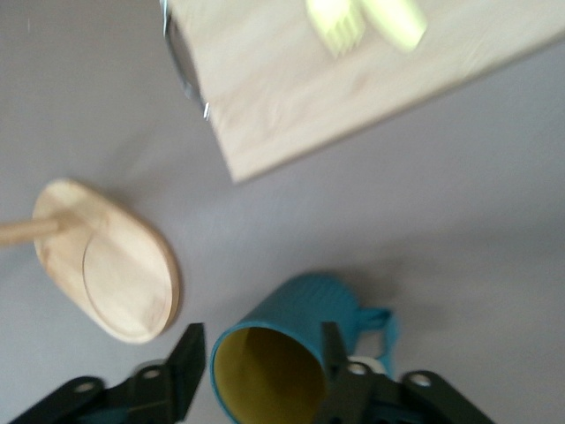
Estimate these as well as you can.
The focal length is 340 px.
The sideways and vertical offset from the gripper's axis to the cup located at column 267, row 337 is 0.1 cm left and 4.5 cm down.
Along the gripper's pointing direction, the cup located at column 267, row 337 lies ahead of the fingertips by 9.0 cm.
